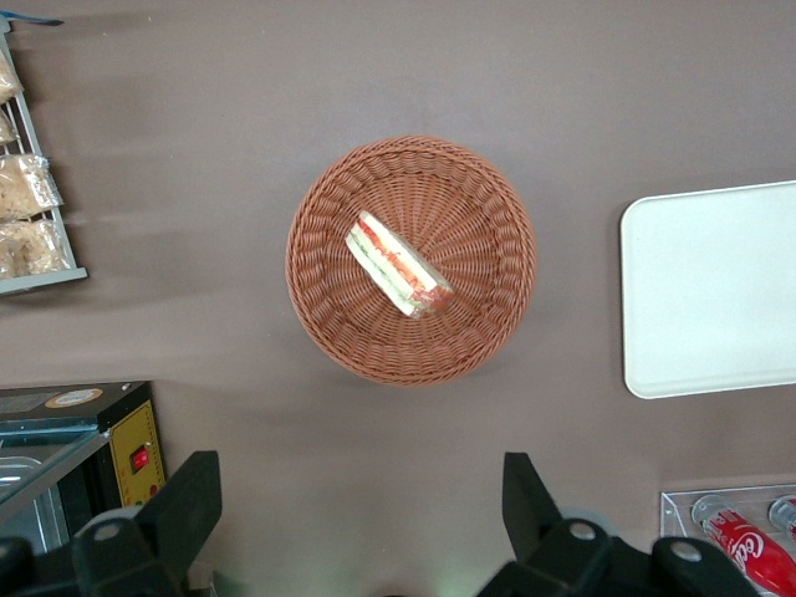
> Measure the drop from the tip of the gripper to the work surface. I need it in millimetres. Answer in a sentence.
The tool tip's height over the work surface is 467 millimeters.
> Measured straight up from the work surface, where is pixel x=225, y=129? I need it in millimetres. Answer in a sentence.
Pixel x=225, y=129 is 0 millimeters above the work surface.
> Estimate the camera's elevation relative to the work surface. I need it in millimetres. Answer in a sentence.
The lens's height over the work surface is 618 millimeters.
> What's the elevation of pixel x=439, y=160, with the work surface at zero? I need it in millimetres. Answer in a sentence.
Measured up from the work surface, pixel x=439, y=160 is at 42 millimeters.
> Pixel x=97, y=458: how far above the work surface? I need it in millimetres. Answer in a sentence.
Pixel x=97, y=458 is 126 millimeters above the work surface.
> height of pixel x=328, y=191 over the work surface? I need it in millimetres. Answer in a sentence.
Pixel x=328, y=191 is 45 millimeters above the work surface.
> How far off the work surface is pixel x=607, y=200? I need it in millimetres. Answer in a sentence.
Pixel x=607, y=200 is 0 millimeters above the work surface.
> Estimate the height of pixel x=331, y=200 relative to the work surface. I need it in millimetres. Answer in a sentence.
Pixel x=331, y=200 is 31 millimeters above the work surface.
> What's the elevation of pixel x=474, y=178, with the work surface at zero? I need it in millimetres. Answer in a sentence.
Relative to the work surface, the height of pixel x=474, y=178 is 39 millimeters.
